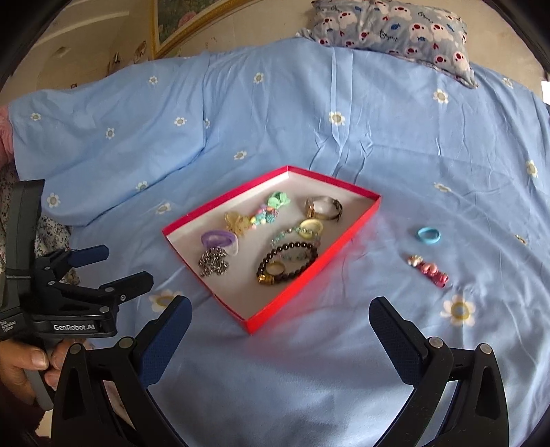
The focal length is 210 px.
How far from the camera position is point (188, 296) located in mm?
226

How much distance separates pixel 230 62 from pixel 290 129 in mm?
471

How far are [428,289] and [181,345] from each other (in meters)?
0.26

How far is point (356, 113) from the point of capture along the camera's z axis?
480mm

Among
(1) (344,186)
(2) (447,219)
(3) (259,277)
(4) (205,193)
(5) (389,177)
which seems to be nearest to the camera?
(3) (259,277)

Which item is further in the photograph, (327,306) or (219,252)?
(219,252)

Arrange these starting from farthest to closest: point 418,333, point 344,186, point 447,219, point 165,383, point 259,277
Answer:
point 344,186
point 447,219
point 259,277
point 165,383
point 418,333

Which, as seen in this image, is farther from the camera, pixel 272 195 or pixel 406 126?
pixel 406 126

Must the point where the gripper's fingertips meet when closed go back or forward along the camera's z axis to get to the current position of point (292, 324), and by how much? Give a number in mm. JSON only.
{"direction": "forward", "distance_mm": 54}

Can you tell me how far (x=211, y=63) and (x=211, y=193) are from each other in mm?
774

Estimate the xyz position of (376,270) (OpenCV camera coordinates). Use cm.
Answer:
(11.2, 4.0, 22.2)

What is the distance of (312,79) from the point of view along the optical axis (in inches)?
19.25

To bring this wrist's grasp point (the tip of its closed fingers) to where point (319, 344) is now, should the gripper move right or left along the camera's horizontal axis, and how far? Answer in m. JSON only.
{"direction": "right", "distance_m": 0.033}

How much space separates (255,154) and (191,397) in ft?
2.07

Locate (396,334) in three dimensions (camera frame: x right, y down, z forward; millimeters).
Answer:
(50, 42, 73)

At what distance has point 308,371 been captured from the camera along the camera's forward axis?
14.0 centimetres

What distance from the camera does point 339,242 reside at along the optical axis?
0.808 ft

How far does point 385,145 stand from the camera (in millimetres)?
458

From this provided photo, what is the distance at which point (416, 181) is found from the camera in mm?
375

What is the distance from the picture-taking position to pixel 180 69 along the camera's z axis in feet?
2.22

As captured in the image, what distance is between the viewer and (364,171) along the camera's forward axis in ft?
1.42

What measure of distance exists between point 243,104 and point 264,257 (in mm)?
635

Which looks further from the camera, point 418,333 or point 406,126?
point 406,126

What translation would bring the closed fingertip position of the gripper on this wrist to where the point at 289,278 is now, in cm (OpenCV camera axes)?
(1.0, 1.1, 10.3)

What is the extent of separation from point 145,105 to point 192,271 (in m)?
0.82

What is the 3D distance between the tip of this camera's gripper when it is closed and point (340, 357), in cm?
8.0

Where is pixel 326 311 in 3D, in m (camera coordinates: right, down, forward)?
(0.045, 0.072, 0.188)
